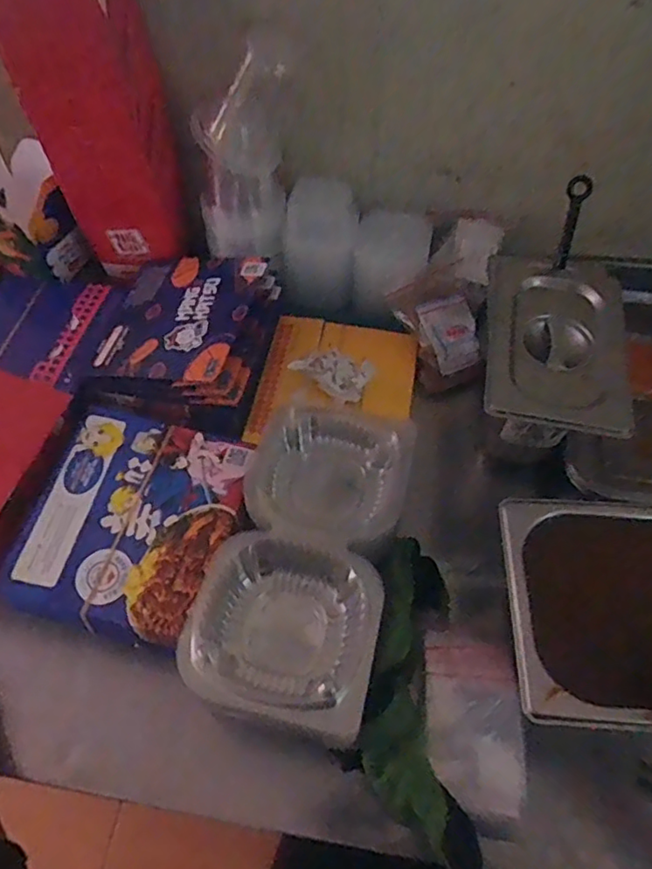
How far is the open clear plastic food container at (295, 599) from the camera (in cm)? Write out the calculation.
Opposite edges: (326, 408), (263, 721)
Physical span ≈ 24.8 cm
Apparent span = sqrt((326 - 263)^2 + (721 - 408)^2) = 319 px
Focal length ≈ 590 px
Distance = focal length * physical span / apparent span = 590 * 24.8 / 319 = 45.9 cm
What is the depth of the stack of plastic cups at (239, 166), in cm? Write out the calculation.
Opposite edges: (248, 42), (243, 258)
Physical span ≈ 22.1 cm
Apparent span = sqrt((248 - 243)^2 + (258 - 42)^2) = 216 px
Distance = focal length * physical span / apparent span = 590 * 22.1 / 216 = 60.4 cm
